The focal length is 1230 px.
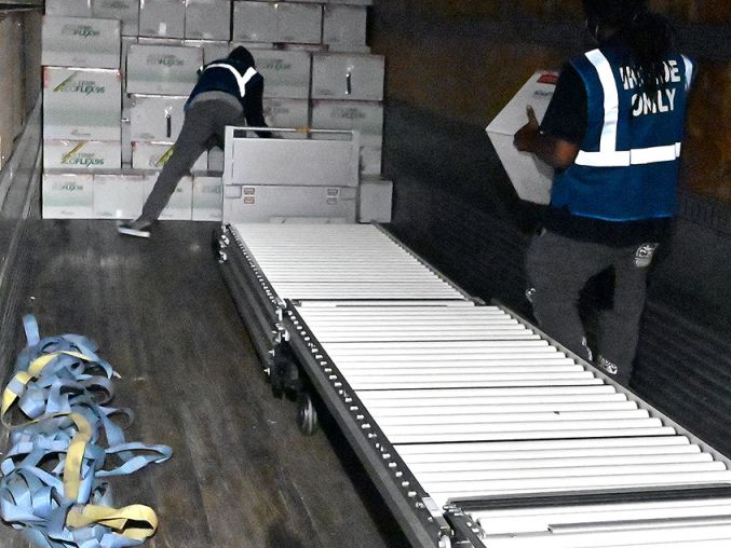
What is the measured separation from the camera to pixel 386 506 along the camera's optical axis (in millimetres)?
3886

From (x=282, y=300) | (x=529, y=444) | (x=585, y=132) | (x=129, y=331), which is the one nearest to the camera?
(x=529, y=444)

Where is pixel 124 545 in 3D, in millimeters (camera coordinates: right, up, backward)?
(-671, -757, -3513)

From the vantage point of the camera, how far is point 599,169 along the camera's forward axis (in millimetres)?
3925

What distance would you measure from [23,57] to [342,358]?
3334 mm

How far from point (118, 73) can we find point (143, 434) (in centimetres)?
452

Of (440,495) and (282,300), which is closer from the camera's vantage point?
(440,495)

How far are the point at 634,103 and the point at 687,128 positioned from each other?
511mm

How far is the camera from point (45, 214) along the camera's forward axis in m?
8.40

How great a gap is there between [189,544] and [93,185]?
519 centimetres

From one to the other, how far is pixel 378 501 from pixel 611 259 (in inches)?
44.1

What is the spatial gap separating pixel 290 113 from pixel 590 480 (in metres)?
6.36

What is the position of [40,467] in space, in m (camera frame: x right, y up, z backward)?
(-1.03, -0.61, -3.98)

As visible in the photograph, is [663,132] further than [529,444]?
Yes

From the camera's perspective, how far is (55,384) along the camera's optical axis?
14.7ft

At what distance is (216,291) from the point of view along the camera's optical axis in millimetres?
6604

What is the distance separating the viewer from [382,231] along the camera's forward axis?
258 inches

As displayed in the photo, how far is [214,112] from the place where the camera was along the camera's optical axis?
7.88 metres

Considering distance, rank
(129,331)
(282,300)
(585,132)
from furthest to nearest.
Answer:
(129,331)
(282,300)
(585,132)

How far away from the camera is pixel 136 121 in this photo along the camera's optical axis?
8.49 metres

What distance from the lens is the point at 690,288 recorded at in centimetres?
424

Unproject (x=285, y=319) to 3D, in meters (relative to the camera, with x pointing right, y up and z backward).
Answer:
(-0.29, -0.17, -4.54)

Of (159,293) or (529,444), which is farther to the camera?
(159,293)
